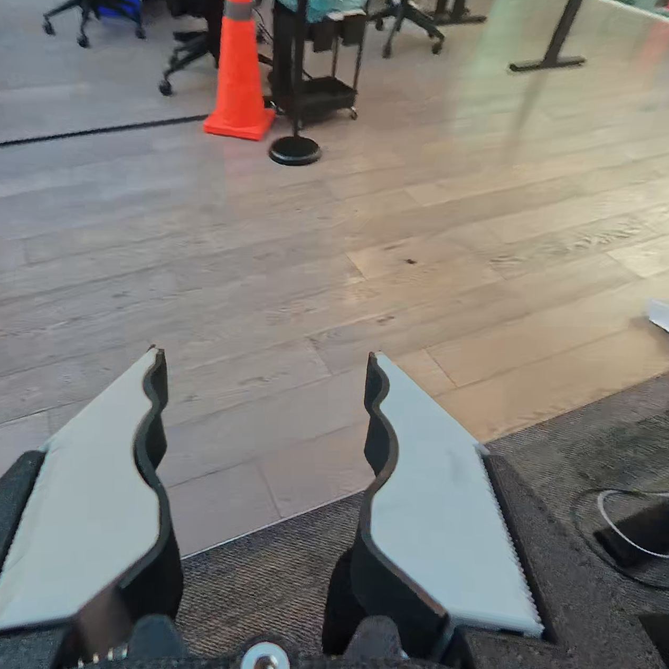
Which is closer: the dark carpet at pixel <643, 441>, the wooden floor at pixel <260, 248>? the dark carpet
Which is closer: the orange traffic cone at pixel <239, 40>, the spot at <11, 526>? the spot at <11, 526>
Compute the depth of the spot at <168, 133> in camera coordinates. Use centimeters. 216.2 cm
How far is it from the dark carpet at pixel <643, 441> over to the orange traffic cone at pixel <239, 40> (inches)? 83.7 in
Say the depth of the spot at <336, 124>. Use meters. 2.407 m
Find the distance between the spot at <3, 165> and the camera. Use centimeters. 181.2 cm
